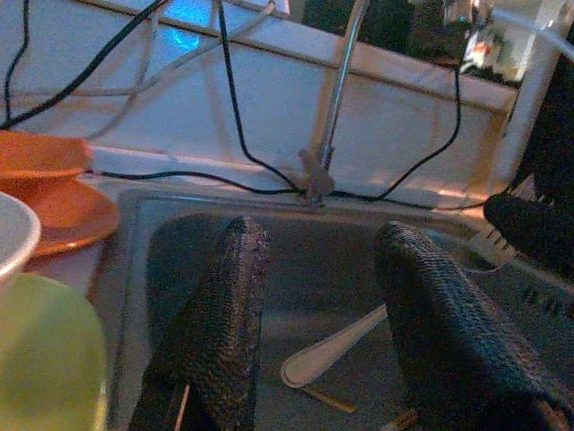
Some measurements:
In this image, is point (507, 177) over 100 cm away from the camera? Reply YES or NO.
NO
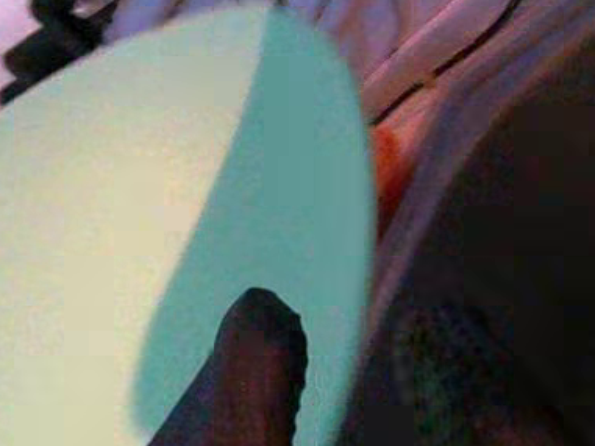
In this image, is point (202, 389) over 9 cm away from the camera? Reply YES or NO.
NO
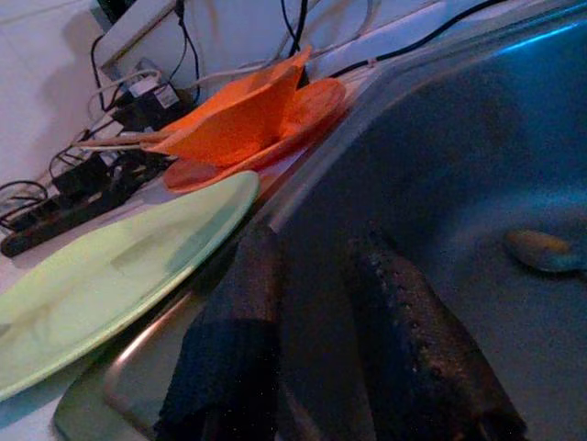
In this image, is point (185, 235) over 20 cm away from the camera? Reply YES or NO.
YES
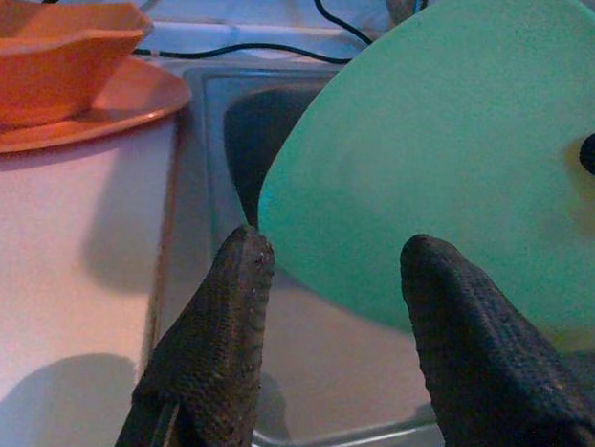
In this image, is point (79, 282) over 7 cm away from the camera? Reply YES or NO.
YES
